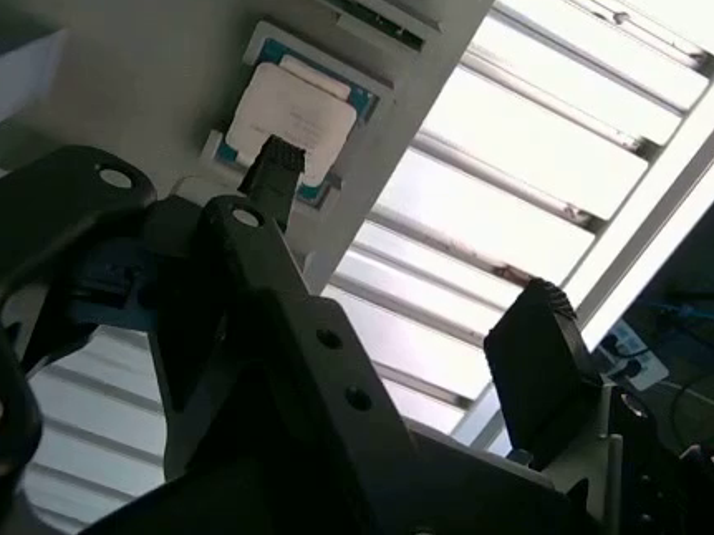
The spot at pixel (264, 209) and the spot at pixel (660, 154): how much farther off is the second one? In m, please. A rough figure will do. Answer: 0.15 m
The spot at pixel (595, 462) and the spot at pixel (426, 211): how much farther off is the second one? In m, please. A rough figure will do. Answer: 0.20 m
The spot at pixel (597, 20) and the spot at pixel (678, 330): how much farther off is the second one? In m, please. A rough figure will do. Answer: 1.00 m
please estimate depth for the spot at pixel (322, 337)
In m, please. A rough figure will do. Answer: 0.09 m
